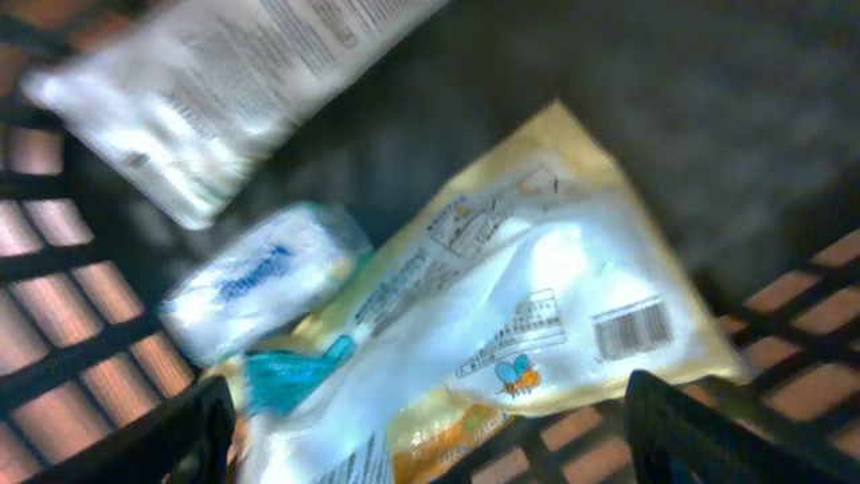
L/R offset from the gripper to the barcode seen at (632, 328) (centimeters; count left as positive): -8
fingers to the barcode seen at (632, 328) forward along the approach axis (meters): 0.06
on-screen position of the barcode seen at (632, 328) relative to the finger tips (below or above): above
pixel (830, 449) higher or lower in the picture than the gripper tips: lower
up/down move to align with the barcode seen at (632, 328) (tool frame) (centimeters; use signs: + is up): -3
